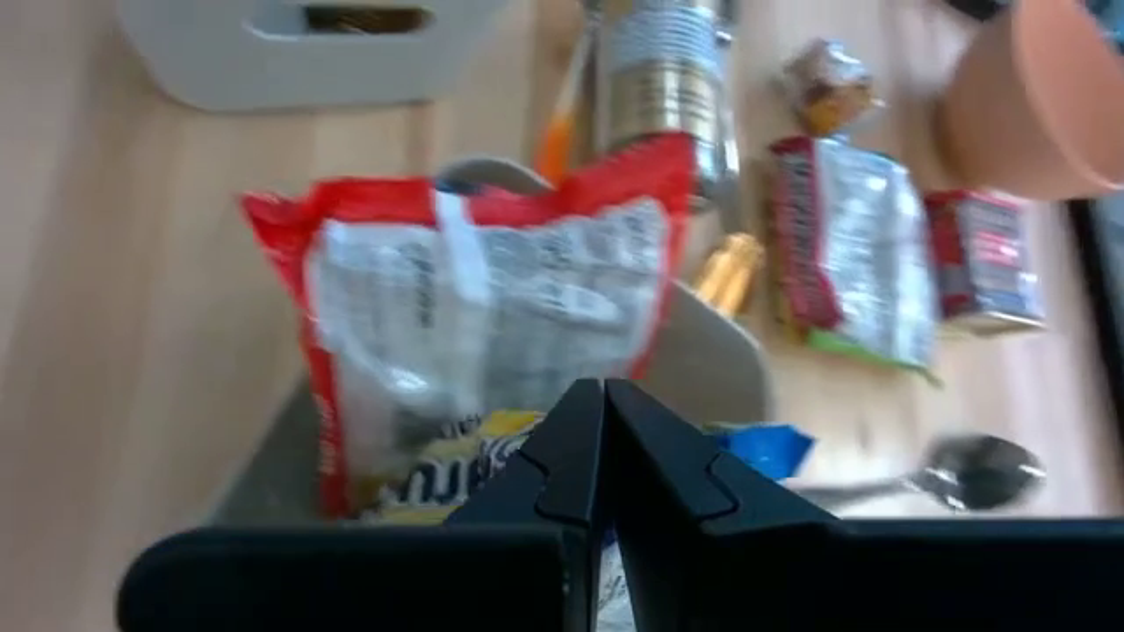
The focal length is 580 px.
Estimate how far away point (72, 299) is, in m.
0.185
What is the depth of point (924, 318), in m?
0.322
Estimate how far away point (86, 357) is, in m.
0.184
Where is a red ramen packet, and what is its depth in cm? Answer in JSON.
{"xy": [478, 297], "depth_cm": 13.6}
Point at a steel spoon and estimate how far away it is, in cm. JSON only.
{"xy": [980, 471], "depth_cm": 32.8}
